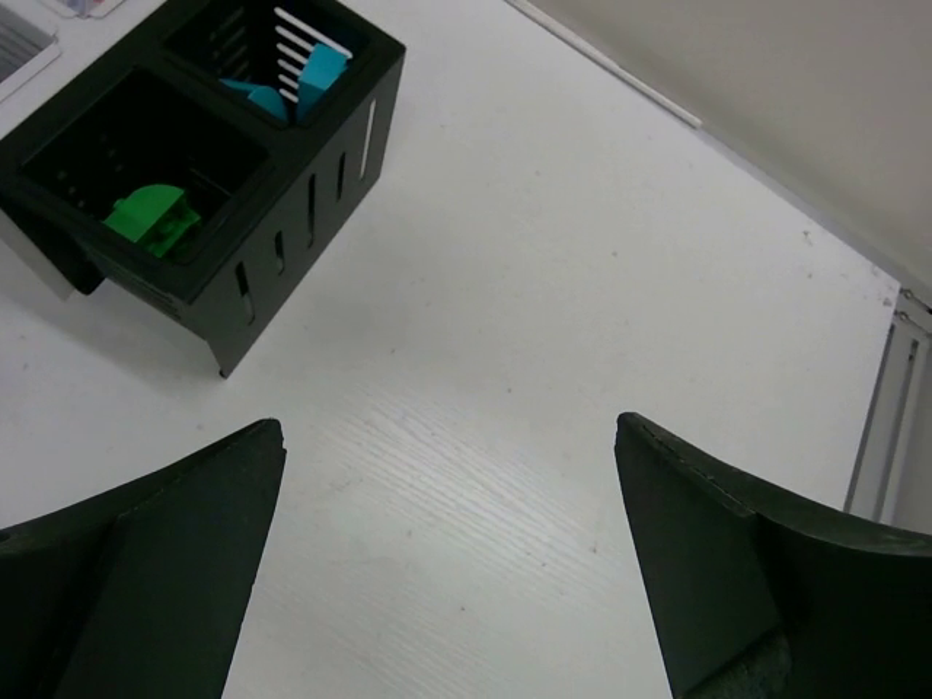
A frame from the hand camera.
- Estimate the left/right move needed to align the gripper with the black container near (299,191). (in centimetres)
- left by 8.0cm
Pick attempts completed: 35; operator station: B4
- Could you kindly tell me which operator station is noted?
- Station B4
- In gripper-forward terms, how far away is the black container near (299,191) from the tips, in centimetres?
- approx. 17.0cm
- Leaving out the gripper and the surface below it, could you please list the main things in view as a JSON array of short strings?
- ["two-compartment bin with slotted sides", "green plastic piece", "blue pieces", "part of a tray at the top left corner"]
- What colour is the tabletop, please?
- White
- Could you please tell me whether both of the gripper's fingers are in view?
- Yes, both are.
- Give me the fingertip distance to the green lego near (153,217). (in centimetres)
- approx. 23.1cm
